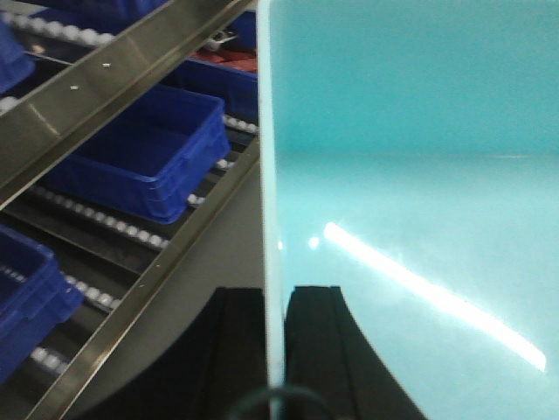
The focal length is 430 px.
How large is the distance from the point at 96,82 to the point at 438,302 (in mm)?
546

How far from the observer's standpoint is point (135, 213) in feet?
3.674

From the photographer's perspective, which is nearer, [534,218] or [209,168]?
[534,218]

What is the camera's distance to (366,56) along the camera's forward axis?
217mm

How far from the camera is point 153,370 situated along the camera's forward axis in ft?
0.261

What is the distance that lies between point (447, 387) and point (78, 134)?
1.843ft

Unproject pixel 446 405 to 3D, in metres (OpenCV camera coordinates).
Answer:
(0.072, 0.088, 0.179)

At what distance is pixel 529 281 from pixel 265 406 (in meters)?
0.183

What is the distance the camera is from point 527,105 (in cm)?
23.5

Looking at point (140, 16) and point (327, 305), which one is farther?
point (140, 16)

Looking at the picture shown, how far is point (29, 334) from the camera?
880mm

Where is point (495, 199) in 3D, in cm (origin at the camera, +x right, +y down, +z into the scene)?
(11.8, 0.5, 23.1)

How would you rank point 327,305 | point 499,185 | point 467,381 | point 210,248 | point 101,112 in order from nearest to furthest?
point 327,305
point 467,381
point 499,185
point 101,112
point 210,248

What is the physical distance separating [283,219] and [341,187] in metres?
0.038

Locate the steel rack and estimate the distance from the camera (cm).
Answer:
(113, 74), 62.2 cm

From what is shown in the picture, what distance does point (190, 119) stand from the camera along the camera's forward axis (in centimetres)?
125.8

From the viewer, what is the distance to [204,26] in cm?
77.2

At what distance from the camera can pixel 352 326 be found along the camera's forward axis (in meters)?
0.096
